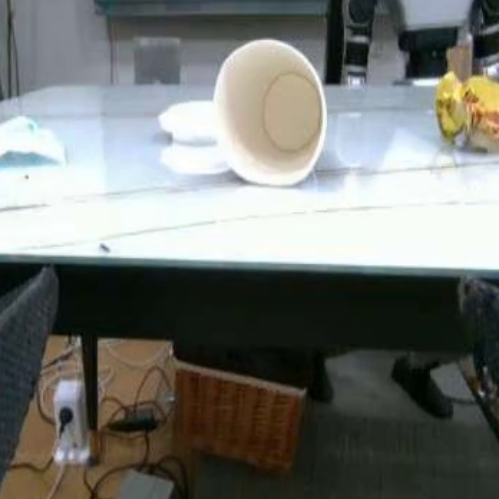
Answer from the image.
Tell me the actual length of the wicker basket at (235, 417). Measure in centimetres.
28.4 cm

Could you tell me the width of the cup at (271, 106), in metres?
0.086 m

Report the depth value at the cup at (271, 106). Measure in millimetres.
377 mm

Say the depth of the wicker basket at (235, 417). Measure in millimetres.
1084 mm

